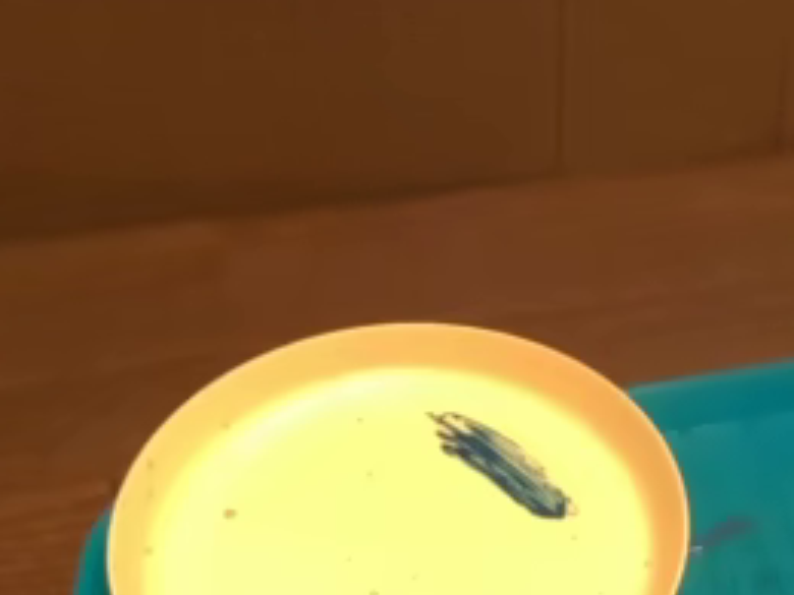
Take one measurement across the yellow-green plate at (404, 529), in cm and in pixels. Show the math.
Physical size: about 18.3 cm
Opposite edges: (108, 578), (686, 506)
Size in pixels = sqrt((686 - 108)^2 + (578 - 506)^2) = 582 px
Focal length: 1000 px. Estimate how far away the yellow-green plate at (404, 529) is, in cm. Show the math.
Depth = focal length * physical size / size in pixels = 1000 * 18.3 / 582 = 31.4 cm
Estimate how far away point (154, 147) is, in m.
0.598
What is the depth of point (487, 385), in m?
0.385
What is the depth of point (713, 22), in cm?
59.0
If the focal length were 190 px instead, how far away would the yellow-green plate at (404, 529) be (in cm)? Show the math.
Depth = focal length * physical size / size in pixels = 190 * 18.3 / 582 = 6.0 cm
